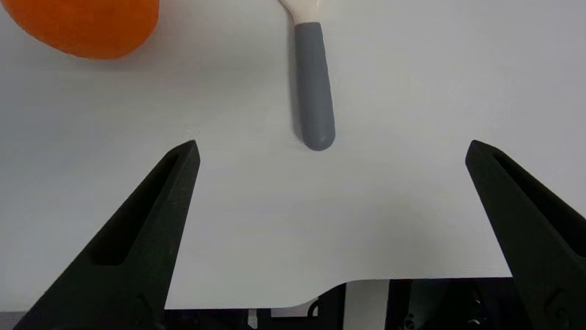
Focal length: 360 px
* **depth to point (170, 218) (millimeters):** 95
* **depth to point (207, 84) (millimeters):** 254
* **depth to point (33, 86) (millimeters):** 249
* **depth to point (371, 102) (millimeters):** 261
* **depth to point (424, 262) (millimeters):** 291
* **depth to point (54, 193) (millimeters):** 266
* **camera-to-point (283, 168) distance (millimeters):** 269
